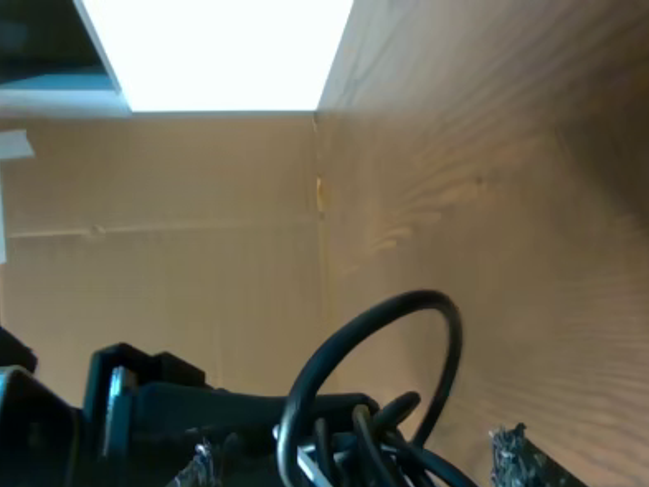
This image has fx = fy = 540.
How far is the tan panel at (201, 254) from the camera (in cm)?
96.1
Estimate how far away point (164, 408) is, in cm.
18.3
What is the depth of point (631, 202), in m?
0.25
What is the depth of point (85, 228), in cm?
96.0
